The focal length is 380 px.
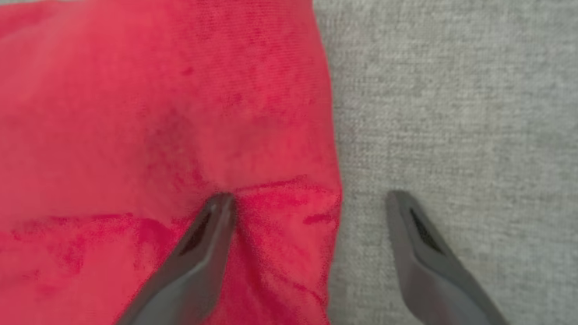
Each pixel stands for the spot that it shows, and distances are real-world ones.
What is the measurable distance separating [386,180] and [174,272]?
53 millimetres

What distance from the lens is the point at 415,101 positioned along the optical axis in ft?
0.310

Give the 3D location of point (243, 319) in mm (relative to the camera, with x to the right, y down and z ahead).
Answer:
(-12, 40, 98)

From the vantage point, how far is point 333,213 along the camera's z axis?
9.4cm

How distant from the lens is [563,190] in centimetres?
8.1

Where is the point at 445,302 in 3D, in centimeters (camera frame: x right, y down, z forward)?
(2.9, 2.6, 7.1)

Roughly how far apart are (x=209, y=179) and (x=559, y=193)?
0.083 m

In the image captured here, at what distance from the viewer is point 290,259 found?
0.096m

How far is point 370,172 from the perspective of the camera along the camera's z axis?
0.096 meters

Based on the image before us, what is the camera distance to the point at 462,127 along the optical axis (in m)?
0.090

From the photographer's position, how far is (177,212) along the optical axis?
107mm

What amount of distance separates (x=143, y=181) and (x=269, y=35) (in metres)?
0.050

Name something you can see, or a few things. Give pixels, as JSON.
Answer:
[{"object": "red garment", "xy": [70, 128]}]

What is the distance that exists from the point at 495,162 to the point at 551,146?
12mm

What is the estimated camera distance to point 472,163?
0.088m
